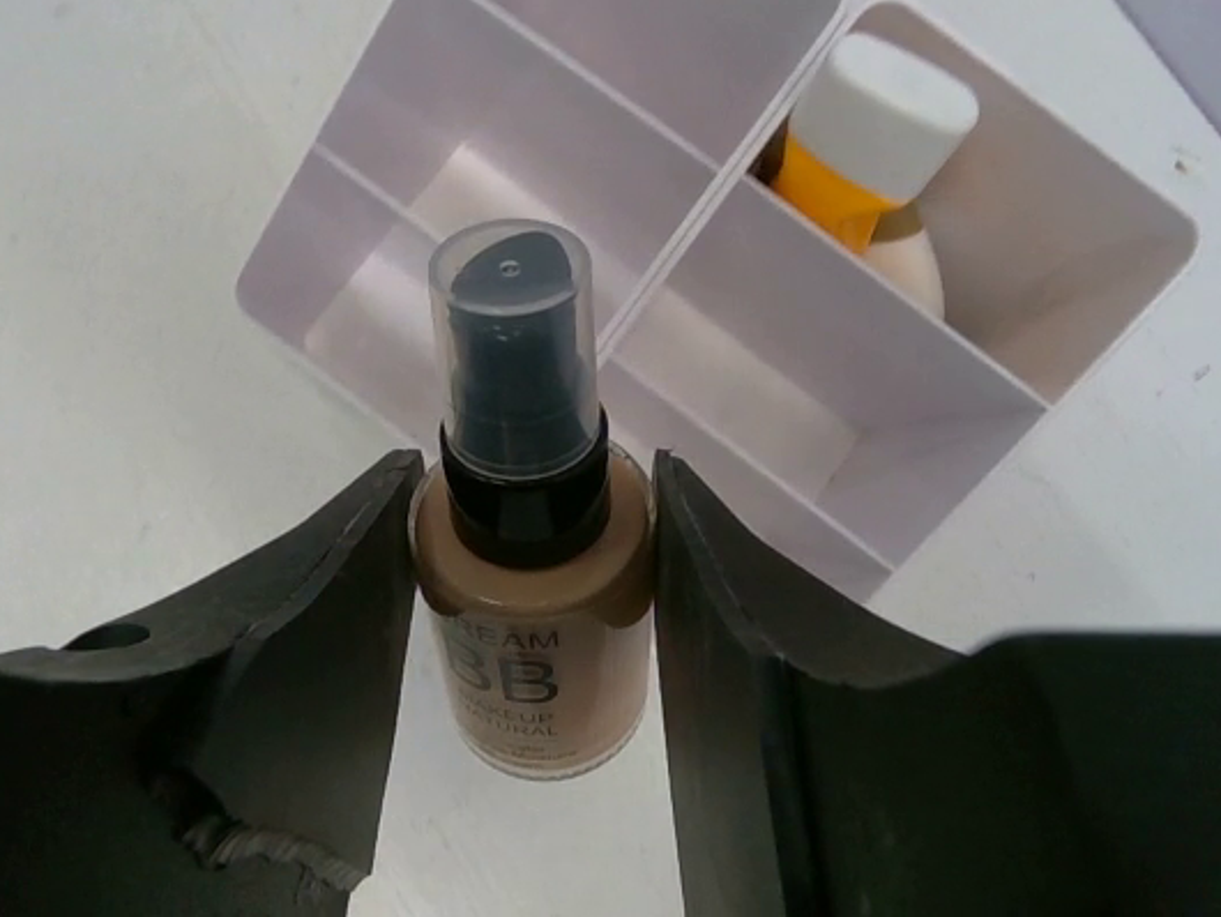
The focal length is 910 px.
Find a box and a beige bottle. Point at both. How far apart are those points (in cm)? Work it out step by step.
Box: pixel (600, 35), depth ≈ 26.6 cm
Beige bottle: pixel (533, 514), depth ≈ 11.7 cm
Gap in the image plane ≈ 11.9 cm
Depth gap = 26.6 − 11.7 = 14.9 cm
Total distance = √(gap in the image plane² + depth gap²) = √(11.9² + 14.9²) = 19.1 cm
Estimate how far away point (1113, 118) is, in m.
0.349
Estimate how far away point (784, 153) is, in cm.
21.8
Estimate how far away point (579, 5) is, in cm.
26.1
